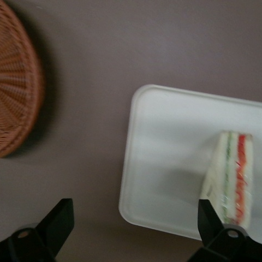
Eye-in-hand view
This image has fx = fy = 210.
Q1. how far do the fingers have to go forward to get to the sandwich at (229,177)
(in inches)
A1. 5 inches

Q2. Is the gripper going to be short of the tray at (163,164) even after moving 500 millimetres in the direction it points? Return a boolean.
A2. False

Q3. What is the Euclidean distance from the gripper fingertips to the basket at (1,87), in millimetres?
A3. 363 millimetres

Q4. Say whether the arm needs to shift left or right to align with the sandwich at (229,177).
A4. Right

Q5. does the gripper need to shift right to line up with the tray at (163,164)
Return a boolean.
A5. True

